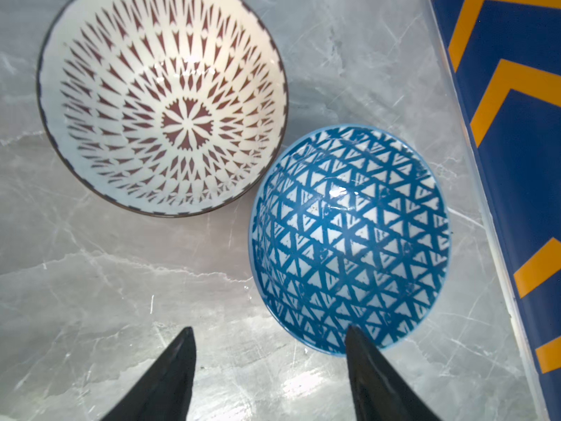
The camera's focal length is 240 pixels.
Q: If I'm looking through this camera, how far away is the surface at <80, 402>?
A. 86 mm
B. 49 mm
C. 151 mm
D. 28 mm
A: C. 151 mm
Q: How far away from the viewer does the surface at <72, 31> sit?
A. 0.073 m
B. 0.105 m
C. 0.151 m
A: B. 0.105 m
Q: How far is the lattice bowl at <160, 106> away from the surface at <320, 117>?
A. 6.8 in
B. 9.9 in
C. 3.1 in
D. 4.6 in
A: D. 4.6 in
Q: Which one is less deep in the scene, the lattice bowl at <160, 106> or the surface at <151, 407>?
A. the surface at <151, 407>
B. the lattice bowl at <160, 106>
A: A. the surface at <151, 407>
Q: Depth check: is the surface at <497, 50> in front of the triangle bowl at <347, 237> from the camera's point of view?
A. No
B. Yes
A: A. No
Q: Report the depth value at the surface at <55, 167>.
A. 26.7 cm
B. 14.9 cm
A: B. 14.9 cm
